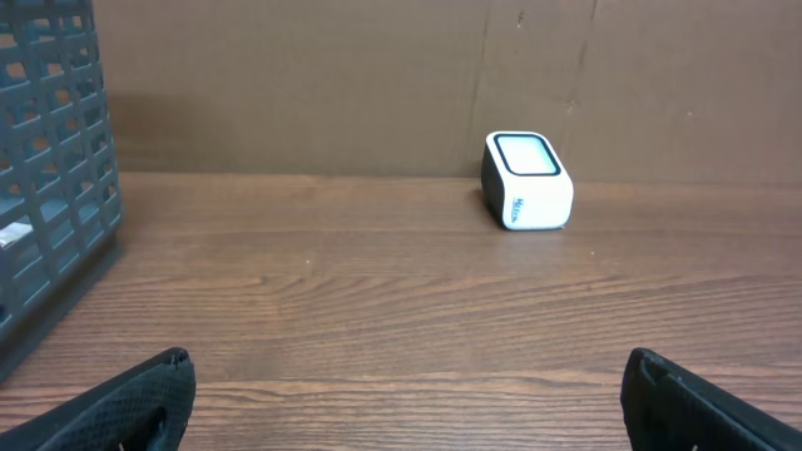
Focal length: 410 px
> How much left-right adjustment before the fingers are lined up with the grey-blue plastic basket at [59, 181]? Answer in millimeters.
254 left
> what's the forward distance to the grey-blue plastic basket from the fingertips along the gripper's axis
Answer in millimeters. Number only.
212
